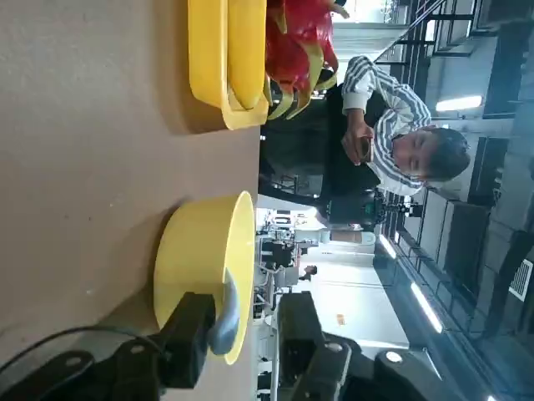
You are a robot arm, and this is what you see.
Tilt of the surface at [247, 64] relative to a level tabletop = 76°
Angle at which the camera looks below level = 5°
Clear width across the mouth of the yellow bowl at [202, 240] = 0.11 m
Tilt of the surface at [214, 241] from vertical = 18°
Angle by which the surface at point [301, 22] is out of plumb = 22°
